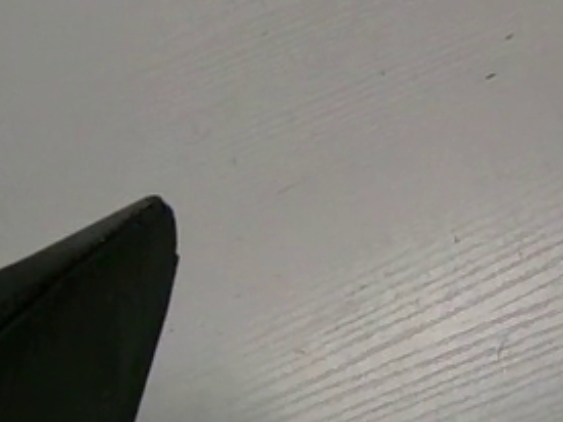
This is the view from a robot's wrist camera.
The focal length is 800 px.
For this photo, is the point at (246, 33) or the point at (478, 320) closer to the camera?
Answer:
Going with the point at (478, 320).
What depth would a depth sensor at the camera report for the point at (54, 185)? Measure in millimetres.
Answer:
I'd say 425 millimetres.
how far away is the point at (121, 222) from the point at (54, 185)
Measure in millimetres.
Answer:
302 millimetres
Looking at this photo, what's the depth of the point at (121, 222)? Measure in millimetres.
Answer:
The depth is 136 millimetres.
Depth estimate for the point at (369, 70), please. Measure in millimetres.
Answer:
379 millimetres or so.
